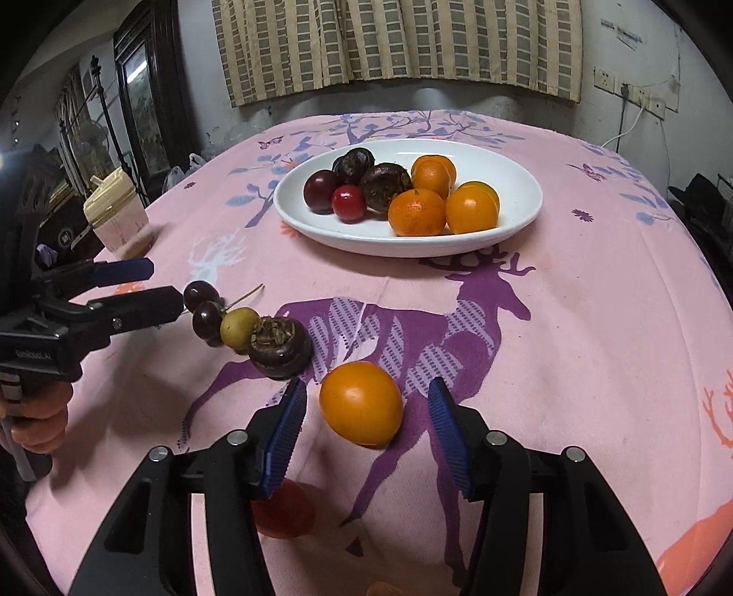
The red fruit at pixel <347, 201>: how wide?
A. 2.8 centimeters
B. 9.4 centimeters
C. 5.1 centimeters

A

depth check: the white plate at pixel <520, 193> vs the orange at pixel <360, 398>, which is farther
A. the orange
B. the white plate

B

